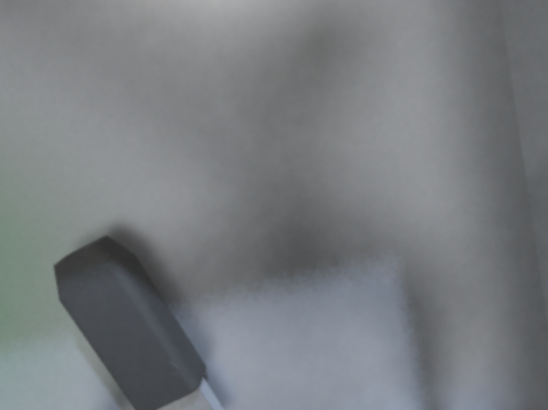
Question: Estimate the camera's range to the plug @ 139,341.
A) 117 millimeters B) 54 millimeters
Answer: A) 117 millimeters

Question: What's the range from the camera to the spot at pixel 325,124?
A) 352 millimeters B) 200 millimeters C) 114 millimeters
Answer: C) 114 millimeters

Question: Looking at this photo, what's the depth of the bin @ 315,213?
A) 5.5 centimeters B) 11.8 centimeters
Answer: B) 11.8 centimeters

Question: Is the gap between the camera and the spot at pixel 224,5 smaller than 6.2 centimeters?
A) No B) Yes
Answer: A) No

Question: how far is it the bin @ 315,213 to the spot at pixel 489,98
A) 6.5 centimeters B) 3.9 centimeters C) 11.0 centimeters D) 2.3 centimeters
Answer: B) 3.9 centimeters

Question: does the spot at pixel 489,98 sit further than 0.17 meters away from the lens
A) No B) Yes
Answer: A) No

